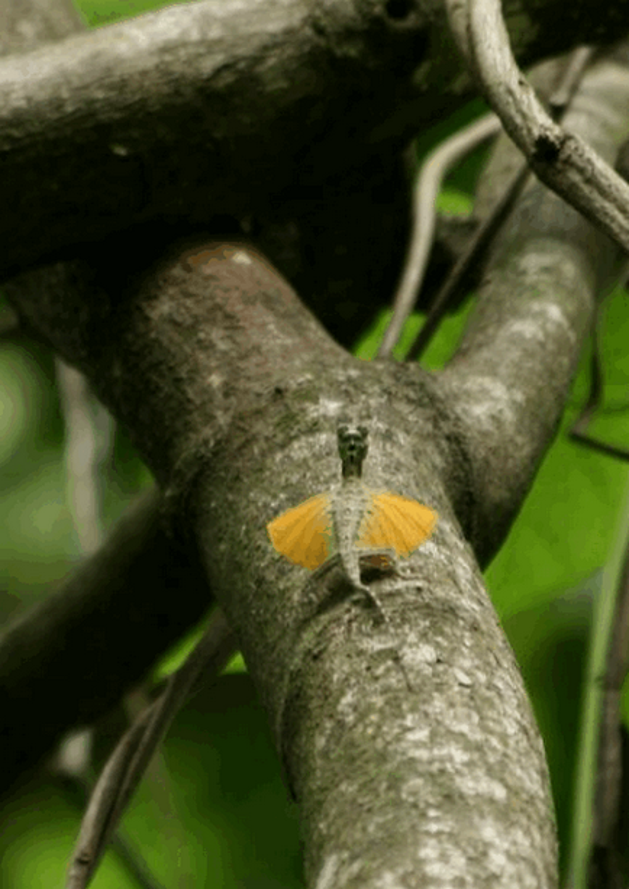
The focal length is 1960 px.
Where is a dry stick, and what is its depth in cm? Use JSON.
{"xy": [499, 209], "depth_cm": 78.6}
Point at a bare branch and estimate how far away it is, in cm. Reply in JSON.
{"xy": [428, 219], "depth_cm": 83.6}
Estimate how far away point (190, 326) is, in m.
0.693
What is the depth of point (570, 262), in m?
0.759
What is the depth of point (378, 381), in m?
0.644
